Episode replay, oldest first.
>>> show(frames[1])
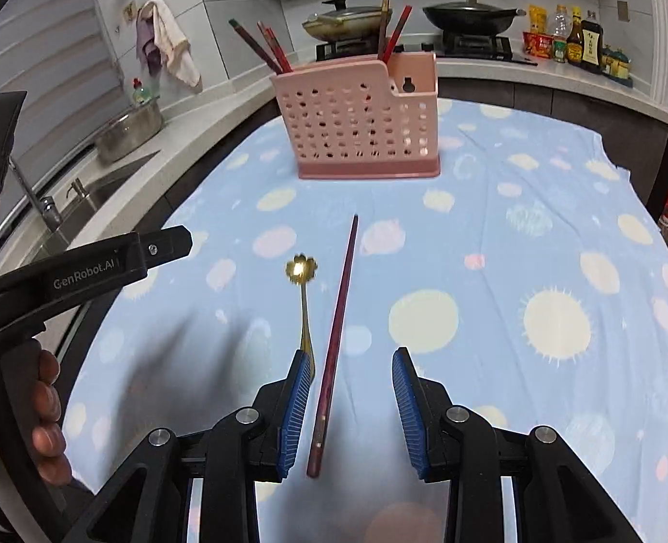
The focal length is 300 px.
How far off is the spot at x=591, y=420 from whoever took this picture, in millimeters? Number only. 123
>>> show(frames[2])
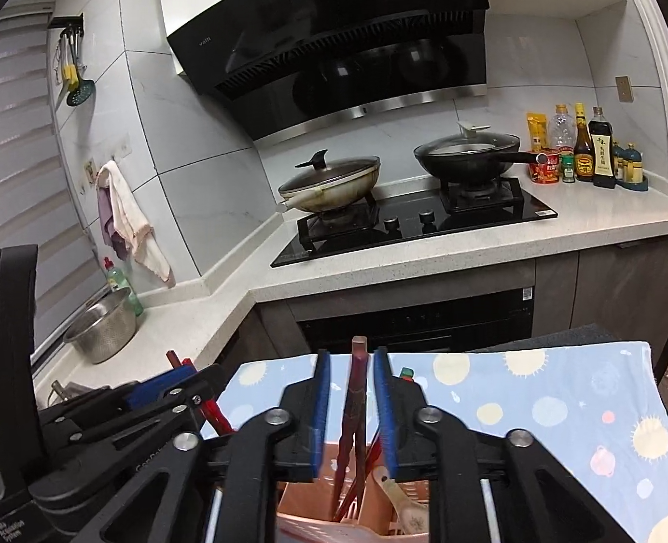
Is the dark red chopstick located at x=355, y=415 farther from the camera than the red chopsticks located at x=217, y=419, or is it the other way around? red chopsticks
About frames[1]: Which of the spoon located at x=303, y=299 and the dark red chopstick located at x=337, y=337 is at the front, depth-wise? dark red chopstick
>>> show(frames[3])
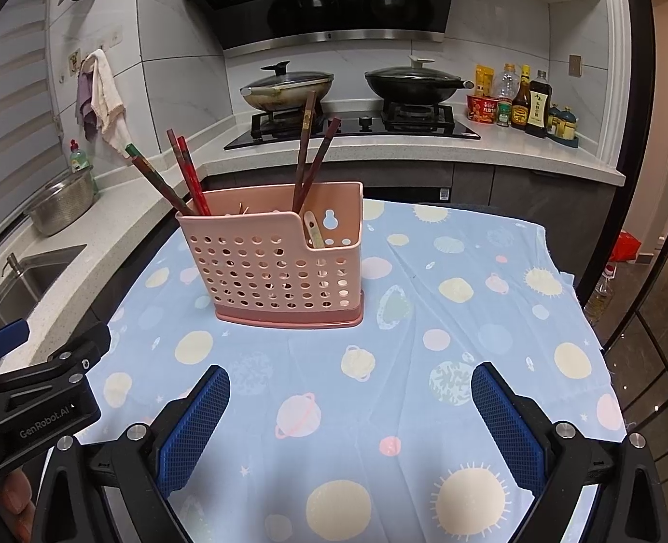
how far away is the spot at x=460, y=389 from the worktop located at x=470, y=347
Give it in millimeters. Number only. 54
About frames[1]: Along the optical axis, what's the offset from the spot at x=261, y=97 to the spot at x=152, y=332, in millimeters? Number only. -439
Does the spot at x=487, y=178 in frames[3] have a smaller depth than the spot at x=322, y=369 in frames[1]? No.
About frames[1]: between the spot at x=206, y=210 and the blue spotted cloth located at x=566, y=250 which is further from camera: spot at x=206, y=210
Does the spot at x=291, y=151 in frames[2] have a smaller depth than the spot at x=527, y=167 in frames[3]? No.
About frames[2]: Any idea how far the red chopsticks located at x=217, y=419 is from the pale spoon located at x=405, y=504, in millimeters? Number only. 179
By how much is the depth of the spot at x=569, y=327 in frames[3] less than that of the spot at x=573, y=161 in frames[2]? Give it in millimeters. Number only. 440
